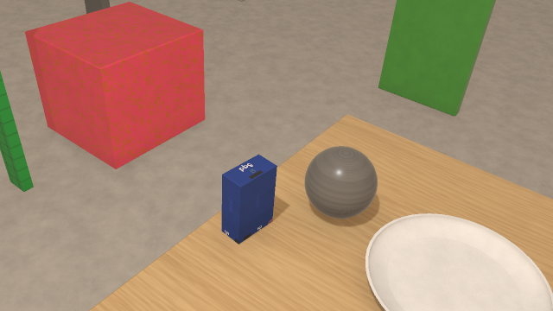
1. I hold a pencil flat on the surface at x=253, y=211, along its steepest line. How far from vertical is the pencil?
0 degrees.
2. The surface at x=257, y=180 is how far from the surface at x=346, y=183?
7.8 cm.
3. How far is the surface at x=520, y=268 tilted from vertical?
65 degrees.
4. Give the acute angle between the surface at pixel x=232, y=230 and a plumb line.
0 degrees.
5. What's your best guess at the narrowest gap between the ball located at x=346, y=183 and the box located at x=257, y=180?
3.2 cm.
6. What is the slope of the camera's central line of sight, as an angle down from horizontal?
36 degrees.
